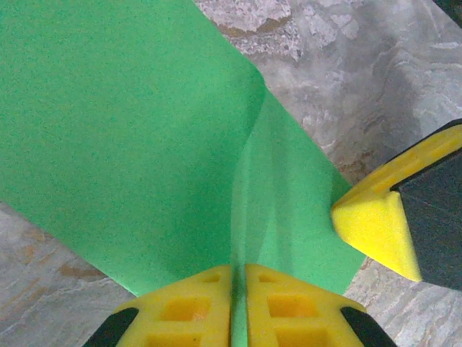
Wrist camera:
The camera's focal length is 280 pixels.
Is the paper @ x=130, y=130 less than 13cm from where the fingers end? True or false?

true

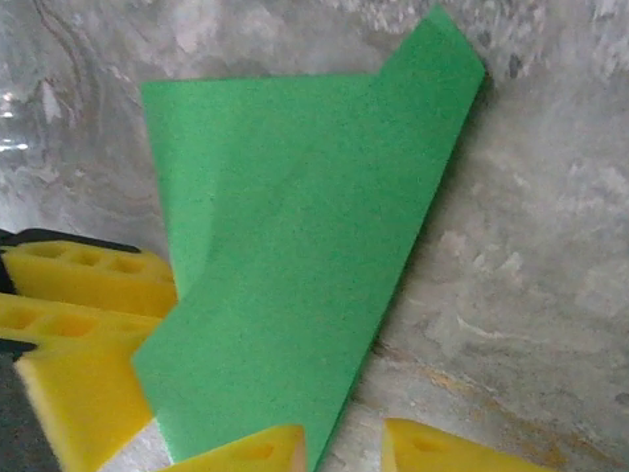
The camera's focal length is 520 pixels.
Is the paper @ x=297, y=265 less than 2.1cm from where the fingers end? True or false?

false

